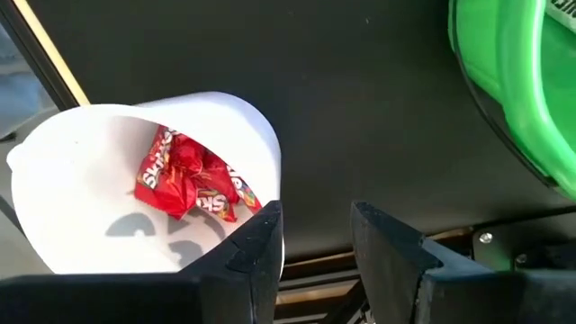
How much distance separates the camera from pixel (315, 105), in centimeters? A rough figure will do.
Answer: 24 cm, roughly.
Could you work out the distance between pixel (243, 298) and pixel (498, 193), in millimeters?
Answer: ~273 mm
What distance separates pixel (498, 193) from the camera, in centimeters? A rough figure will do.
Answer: It's about 25 cm away.
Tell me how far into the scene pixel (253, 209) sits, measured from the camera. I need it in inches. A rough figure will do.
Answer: Roughly 8 in from the viewpoint.
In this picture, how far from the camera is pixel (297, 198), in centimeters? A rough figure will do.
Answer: Looks like 27 cm.
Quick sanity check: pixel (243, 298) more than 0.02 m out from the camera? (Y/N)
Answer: Y
